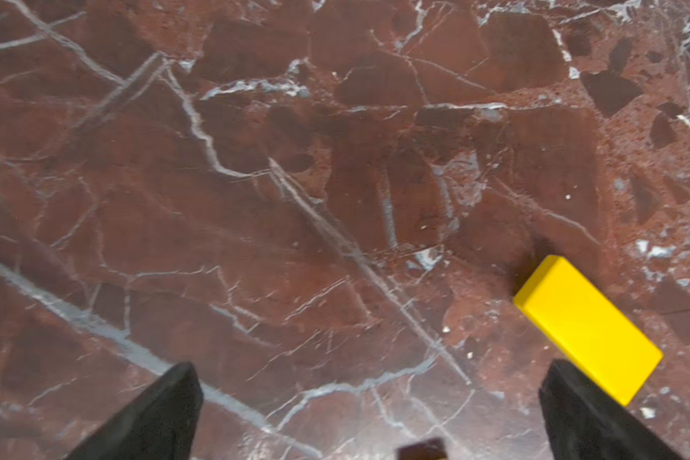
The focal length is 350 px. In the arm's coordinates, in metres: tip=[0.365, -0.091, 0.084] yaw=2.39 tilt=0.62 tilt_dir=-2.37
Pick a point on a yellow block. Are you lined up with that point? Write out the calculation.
Yellow block: at (599, 340)
Where the gripper would land if lowered vertically: (366, 317)
Gap right in the picture: about 0.104 m
Gap up in the picture: about -0.007 m
Picture right, in the arm's axes = (cos(yaw), sin(yaw)) = (cos(2.39), sin(2.39)) = (-0.731, 0.683)
Picture up, in the arm's axes = (-sin(yaw), cos(yaw)) = (-0.683, -0.731)
Move = gap right * picture right + gap up * picture up = 0.104 * (-0.731, 0.683) + (-0.007) * (-0.683, -0.731) = (-0.071, 0.076) m
Goal = tip + move = (0.365, -0.091) + (-0.071, 0.076) = (0.294, -0.015) m
Distance to move = sqrt((-0.071)^2 + 0.076^2) = 0.104 m
Lined up (within 0.02 m)? 0.104 >= 0.02, so no
